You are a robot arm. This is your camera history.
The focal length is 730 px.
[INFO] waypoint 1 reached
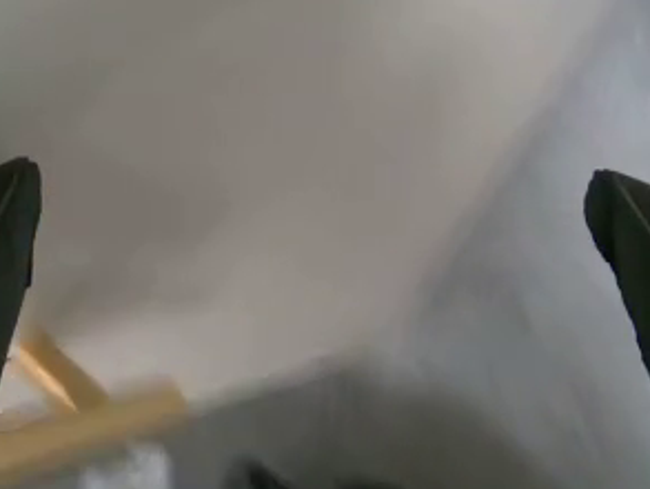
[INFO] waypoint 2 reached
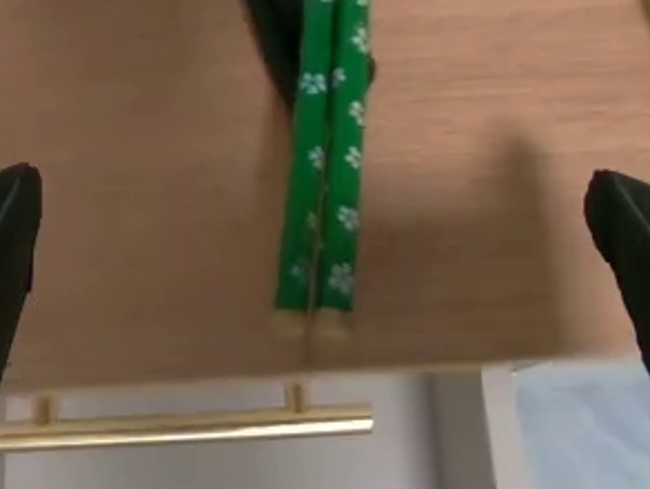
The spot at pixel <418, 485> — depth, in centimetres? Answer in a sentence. From the viewpoint of this photo, the spot at pixel <418, 485> is 52.5 centimeters away.
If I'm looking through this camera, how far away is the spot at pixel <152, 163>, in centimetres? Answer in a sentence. Seen from the camera, the spot at pixel <152, 163> lies at a depth of 18.4 centimeters.
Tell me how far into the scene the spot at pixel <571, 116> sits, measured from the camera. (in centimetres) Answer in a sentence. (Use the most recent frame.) The camera is separated from the spot at pixel <571, 116> by 19.9 centimeters.
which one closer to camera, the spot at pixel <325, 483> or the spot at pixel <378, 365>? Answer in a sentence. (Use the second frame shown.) Between the spot at pixel <325, 483> and the spot at pixel <378, 365>, the one closer to the camera is the spot at pixel <378, 365>.
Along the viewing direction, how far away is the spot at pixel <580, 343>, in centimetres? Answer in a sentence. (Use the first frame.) The range from the camera to the spot at pixel <580, 343> is 68.6 centimeters.
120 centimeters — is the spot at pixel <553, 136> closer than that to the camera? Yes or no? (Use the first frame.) Yes.
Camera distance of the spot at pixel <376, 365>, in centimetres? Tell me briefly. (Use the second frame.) The spot at pixel <376, 365> sits 17.9 centimeters from the camera.
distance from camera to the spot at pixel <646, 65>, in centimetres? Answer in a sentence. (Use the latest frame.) In camera coordinates, the spot at pixel <646, 65> has a depth of 20.5 centimeters.
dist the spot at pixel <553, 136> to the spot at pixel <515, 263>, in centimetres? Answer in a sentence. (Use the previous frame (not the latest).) The real-world distance between the spot at pixel <553, 136> and the spot at pixel <515, 263> is approximately 12.7 centimeters.
